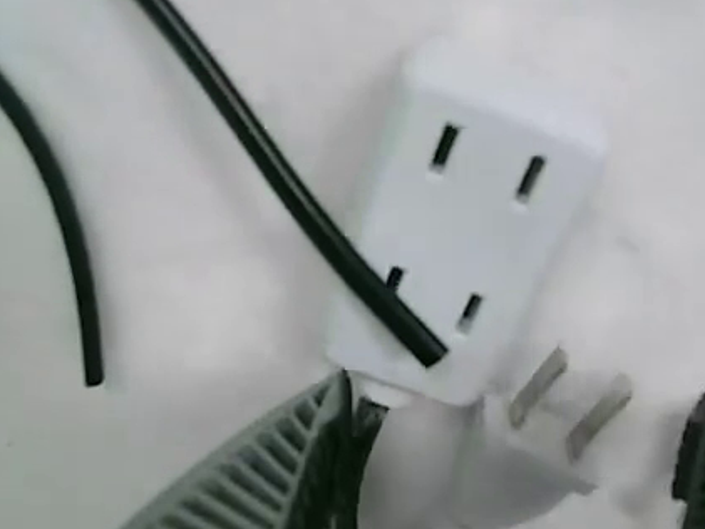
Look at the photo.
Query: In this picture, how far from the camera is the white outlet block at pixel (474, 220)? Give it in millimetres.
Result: Its depth is about 116 millimetres.
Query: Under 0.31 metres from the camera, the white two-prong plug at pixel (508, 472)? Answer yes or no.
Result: yes
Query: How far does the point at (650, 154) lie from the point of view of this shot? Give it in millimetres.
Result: Maybe 116 millimetres.
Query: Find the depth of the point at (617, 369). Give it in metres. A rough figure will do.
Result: Roughly 0.13 metres from the viewpoint.
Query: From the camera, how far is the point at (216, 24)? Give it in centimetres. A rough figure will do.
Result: It's roughly 11 centimetres from the lens.
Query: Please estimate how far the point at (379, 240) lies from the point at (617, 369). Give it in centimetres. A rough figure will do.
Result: Just about 5 centimetres.
